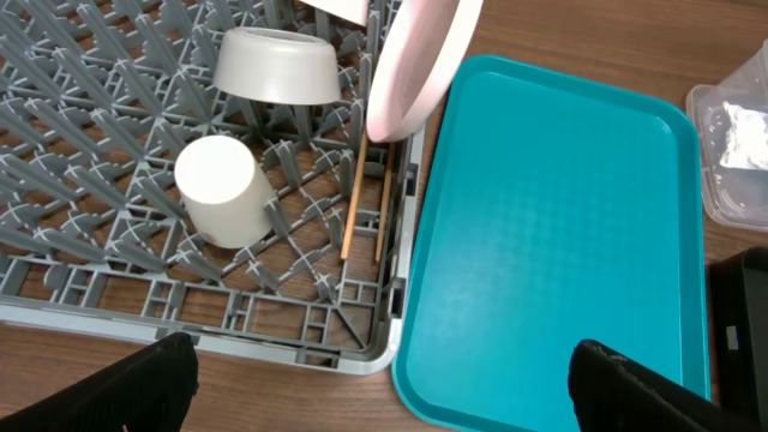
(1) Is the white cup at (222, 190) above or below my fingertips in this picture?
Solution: In the picture, the white cup at (222, 190) is above the fingertips.
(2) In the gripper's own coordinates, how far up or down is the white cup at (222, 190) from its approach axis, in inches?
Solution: Move the gripper 1.3 inches down.
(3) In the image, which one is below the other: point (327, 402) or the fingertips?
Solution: Point (327, 402) appears below the fingertips in the image.
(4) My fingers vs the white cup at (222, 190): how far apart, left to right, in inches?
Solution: Roughly 4.6 inches to the left.
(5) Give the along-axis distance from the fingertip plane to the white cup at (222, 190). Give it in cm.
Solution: Close to 18.8 centimetres.
